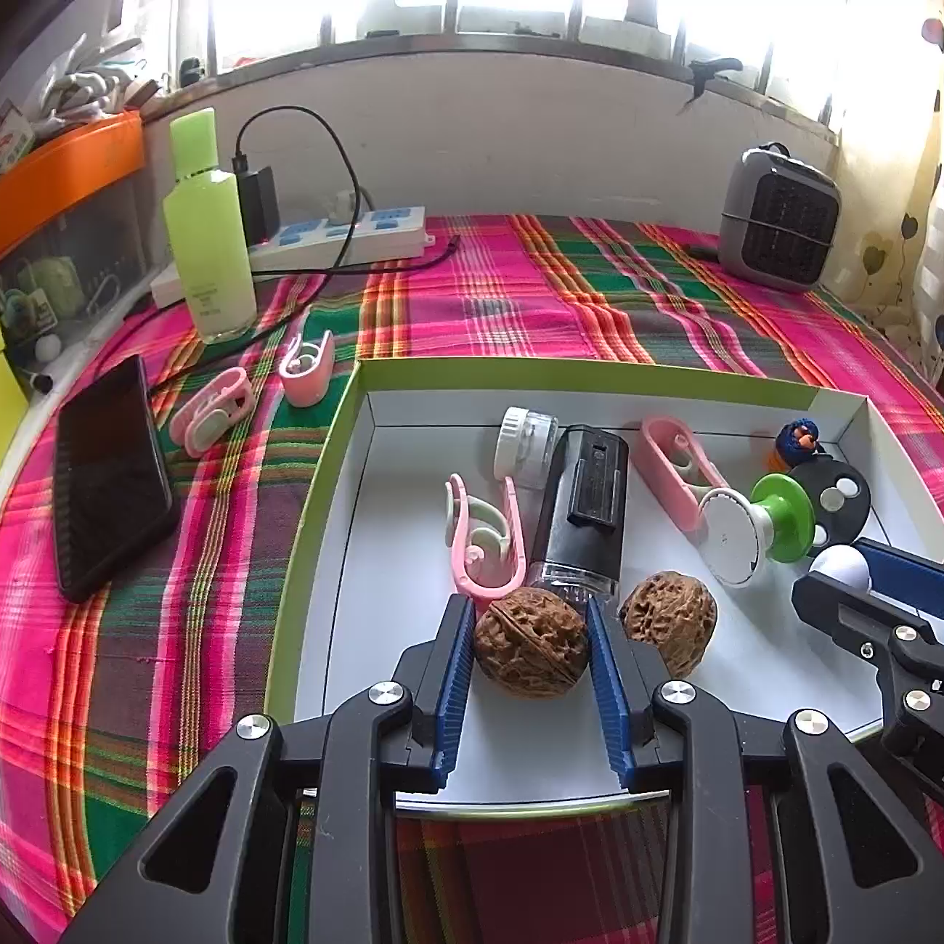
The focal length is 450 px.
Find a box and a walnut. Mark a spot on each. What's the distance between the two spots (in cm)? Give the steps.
Box: at (369, 584), depth ≈ 13.7 cm
Walnut: at (531, 643), depth ≈ 10.4 cm
Difference in the image plane ≈ 5.3 cm
Depth difference = 13.7 - 10.4 = 3.3 cm
Total distance = sqrt(difference in the image plane^2 + depth difference^2) = sqrt(5.3^2 + 3.3^2) = 6.2 cm
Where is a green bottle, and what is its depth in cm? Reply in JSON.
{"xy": [204, 221], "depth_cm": 17.0}
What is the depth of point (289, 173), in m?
0.358
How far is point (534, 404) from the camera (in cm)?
17.6
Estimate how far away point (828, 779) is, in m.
0.048
